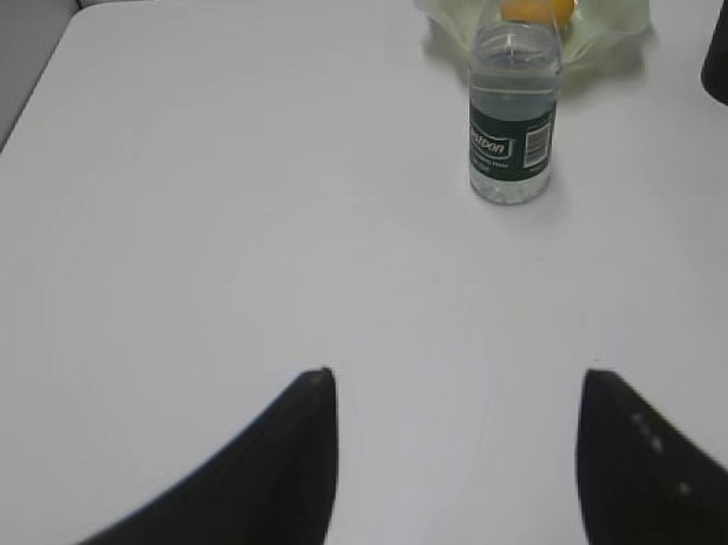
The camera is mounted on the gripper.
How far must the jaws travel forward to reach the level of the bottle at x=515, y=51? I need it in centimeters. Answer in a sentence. Measured along the approach axis, the fingertips are short of the bottle at x=515, y=51 by 31.5 centimetres.
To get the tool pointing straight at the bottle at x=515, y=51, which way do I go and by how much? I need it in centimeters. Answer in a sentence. For a straight-on approach to the bottle at x=515, y=51, shift the end effector 3.9 centimetres right and 3.5 centimetres up.
